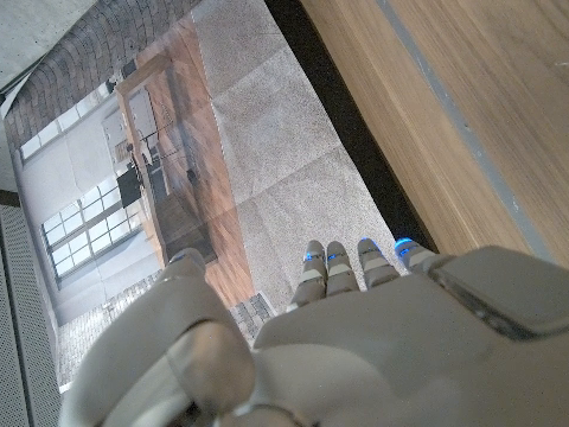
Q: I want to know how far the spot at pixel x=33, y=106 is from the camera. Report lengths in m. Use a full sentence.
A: The range from the camera to the spot at pixel x=33, y=106 is 0.734 m.
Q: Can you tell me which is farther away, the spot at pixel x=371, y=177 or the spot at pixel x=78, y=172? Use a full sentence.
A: When the spot at pixel x=371, y=177 and the spot at pixel x=78, y=172 are compared by camera distance, the farther is the spot at pixel x=78, y=172.
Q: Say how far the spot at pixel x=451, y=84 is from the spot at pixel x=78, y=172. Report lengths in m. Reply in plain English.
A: Straight-line distance, the spot at pixel x=451, y=84 to the spot at pixel x=78, y=172: 0.791 m.
